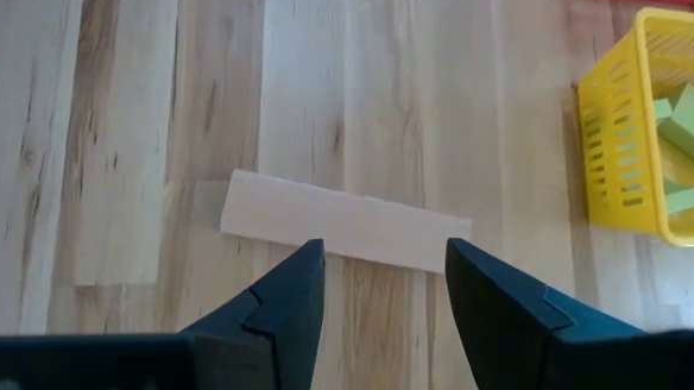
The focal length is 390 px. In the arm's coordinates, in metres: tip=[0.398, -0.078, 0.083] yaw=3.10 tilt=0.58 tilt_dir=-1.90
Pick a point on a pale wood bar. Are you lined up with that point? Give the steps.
Pale wood bar: pixel (344, 232)
Where the gripper would land: (341, 259)
Gap right in the image ≈ 0.000 m
Gap up in the image ≈ 0.013 m
Image right, in the arm's axes = (cos(yaw), sin(yaw)) = (cos(3.10), sin(3.10)) = (-0.999, 0.042)
Image up, in the arm's axes = (-sin(yaw), cos(yaw)) = (-0.042, -0.999)
Move = gap right · image right + gap up · image up = 0.000 · (-0.999, 0.042) + 0.013 · (-0.042, -0.999) = (-0.001, -0.013) m
Goal = tip + move = (0.398, -0.078) + (-0.001, -0.013) = (0.397, -0.091) m
Distance to move = √((-0.001)² + (-0.013)²) = 0.013 m
Lined up (within 0.02 m)? 0.013 < 0.02, so yes
